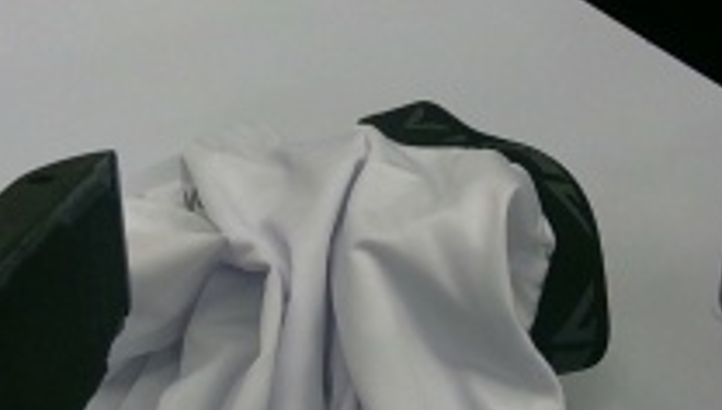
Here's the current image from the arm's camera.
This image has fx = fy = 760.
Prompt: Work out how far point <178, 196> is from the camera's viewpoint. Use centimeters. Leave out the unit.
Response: 30.3

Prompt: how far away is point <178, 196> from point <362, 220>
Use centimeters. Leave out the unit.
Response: 11.8

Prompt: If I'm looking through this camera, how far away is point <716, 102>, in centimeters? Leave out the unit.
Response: 49.2

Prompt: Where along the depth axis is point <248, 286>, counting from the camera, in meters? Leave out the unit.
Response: 0.225

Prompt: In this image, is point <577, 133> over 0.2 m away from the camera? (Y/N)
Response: Y

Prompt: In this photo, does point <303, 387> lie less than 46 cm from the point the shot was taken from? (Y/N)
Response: Y

